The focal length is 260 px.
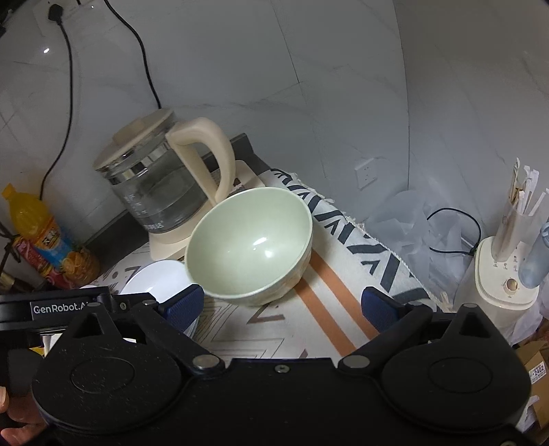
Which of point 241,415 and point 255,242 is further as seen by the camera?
point 255,242

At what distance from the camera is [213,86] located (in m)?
0.449

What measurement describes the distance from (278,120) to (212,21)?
10.95 inches

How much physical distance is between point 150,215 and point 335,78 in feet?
1.759

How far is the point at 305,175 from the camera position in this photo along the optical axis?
698mm

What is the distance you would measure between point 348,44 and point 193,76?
0.396 meters

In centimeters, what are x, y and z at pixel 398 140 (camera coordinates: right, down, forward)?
(41.0, -31.0, 80.5)

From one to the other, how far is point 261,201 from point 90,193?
399mm

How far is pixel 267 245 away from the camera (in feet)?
1.163

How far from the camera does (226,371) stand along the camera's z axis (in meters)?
0.054

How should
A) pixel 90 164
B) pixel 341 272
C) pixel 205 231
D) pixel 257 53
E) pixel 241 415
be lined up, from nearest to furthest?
pixel 241 415 < pixel 341 272 < pixel 205 231 < pixel 90 164 < pixel 257 53

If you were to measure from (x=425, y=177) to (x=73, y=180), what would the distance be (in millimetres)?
1099

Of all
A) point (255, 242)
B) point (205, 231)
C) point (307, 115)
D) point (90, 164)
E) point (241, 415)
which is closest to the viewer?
point (241, 415)

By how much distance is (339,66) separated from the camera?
1.793ft

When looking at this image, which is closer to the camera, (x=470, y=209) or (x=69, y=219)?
(x=69, y=219)

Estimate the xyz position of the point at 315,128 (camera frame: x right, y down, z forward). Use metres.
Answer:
(0.085, -0.258, 0.626)

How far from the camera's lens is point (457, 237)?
77.7 centimetres

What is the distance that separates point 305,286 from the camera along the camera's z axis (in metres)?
0.298

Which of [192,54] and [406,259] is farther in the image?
[406,259]

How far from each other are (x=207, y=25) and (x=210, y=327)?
522mm

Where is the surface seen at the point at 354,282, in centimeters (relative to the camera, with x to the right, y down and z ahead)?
(8.2, 6.3, 28.0)

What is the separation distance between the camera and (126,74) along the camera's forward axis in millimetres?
346

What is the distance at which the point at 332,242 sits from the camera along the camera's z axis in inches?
12.87
